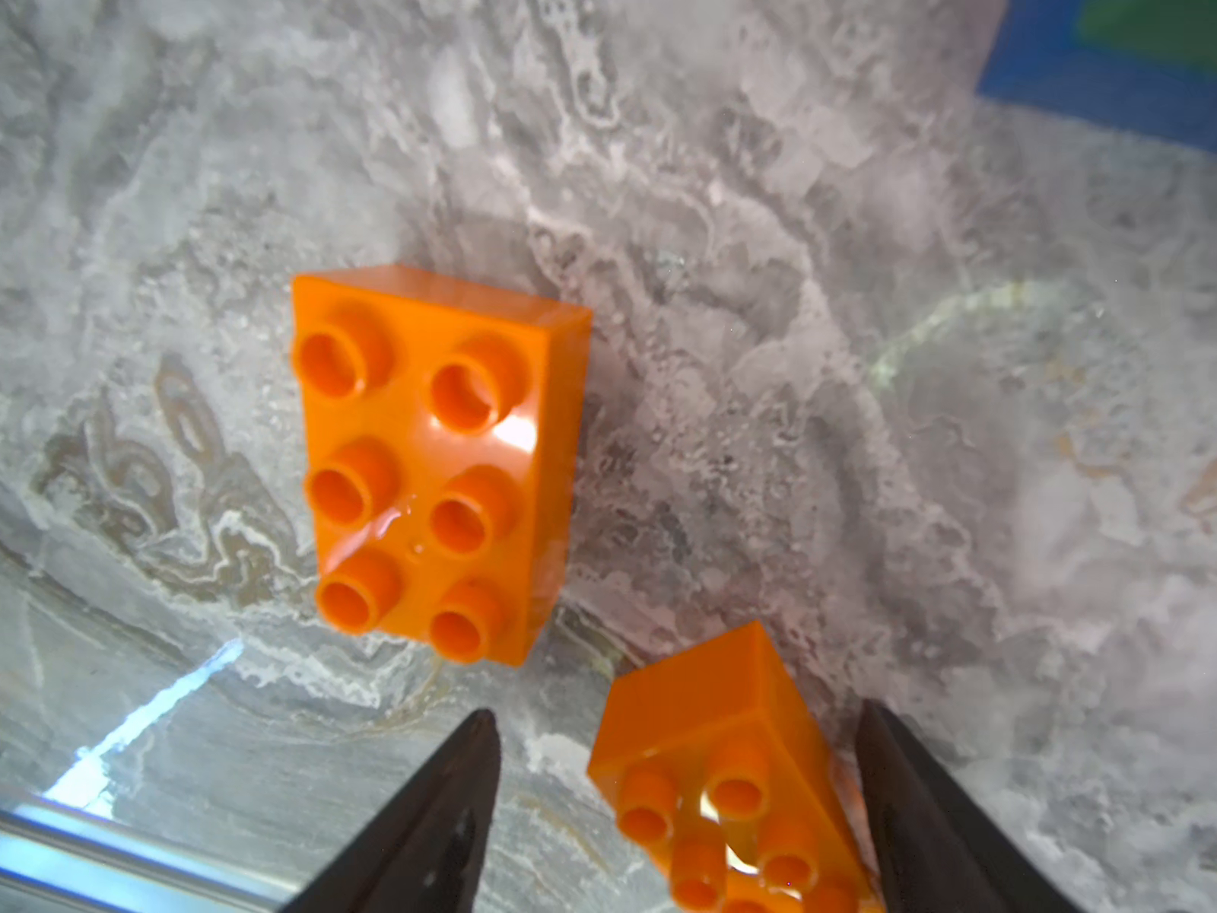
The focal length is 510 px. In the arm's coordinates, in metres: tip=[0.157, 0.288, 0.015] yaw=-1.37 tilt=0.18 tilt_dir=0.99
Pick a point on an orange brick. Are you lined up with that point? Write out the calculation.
Orange brick: at (721, 759)
Where the gripper would land: (677, 739)
Offset right in the picture ≈ 0.009 m
Offset up in the picture ≈ 0.014 m (measured parallel to the ground, though from here the point appears below the landing spot)
Picture right, in the arm's axes = (cos(yaw), sin(yaw)) = (cos(-1.37), sin(-1.37)) = (0.199, -0.980)
Picture up, in the arm's axes = (-sin(yaw), cos(yaw)) = (0.980, 0.199)
Move = offset right × picture right + offset up × picture up = 0.009 × (0.199, -0.980) + 0.014 × (0.980, 0.199) = (0.016, -0.006) m
Target = tip + move = (0.157, 0.288) + (0.016, -0.006) = (0.173, 0.282) m
Length of the move = √(0.016² + (-0.006)²) = 0.017 m
Lined up (within 0.02 m)? 0.017 < 0.02, so yes
